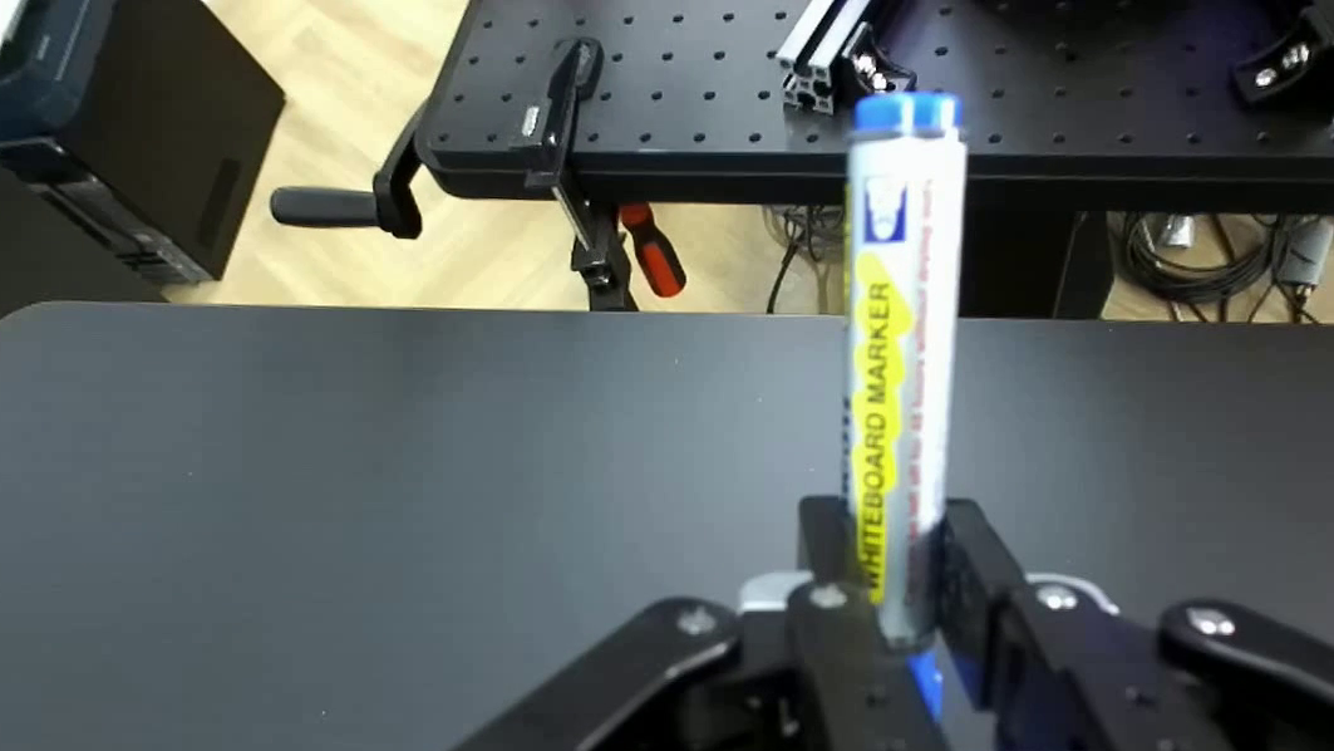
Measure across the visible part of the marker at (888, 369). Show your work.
True span ≈ 1.7 cm
Opposite edges: (849, 368), (953, 371)
Span in pixels = √((953 − 849)² + (371 − 368)²) = 104 px
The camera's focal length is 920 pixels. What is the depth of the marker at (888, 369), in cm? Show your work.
Depth = focal length × true span / span in pixels = 920 × 1.7 / 104 = 15.0 cm
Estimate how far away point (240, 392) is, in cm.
53.3
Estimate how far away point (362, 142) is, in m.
1.682
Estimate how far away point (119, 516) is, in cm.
51.2
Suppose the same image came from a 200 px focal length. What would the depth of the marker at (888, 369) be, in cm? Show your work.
Depth = focal length × true span / span in pixels = 200 × 1.7 / 104 = 3.3 cm
